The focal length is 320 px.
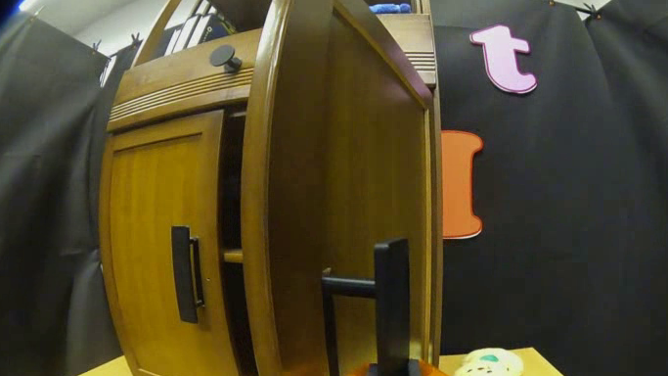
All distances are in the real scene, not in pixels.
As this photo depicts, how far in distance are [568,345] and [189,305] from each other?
1.035 m

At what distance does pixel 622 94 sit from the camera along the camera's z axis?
673mm

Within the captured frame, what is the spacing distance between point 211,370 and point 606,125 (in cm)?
126.9

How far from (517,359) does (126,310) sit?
0.880 meters

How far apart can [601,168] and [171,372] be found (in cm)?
125.3

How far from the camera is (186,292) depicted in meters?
0.390

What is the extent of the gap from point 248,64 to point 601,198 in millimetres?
985

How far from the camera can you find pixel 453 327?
774 mm

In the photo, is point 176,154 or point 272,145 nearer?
point 272,145

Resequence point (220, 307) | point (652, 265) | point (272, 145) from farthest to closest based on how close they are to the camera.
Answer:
point (652, 265), point (220, 307), point (272, 145)

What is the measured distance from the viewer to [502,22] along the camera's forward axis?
33.49 inches

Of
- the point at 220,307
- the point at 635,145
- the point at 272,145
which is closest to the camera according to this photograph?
the point at 272,145

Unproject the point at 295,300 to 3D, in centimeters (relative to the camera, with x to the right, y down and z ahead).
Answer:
(-1.9, 5.6, 13.2)

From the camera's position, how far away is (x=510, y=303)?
0.738 meters

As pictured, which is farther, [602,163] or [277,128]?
[602,163]

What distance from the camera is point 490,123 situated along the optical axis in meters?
0.812

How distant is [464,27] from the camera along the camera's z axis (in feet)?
2.858

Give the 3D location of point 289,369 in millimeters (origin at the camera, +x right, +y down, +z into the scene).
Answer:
(-24, 90, 118)

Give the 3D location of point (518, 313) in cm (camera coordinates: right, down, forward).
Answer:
(53.3, 40.7, 72.6)

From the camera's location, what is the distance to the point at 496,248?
2.524 ft

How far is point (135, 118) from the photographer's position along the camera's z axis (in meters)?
0.460

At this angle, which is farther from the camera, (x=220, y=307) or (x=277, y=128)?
(x=220, y=307)

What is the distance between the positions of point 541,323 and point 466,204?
487mm
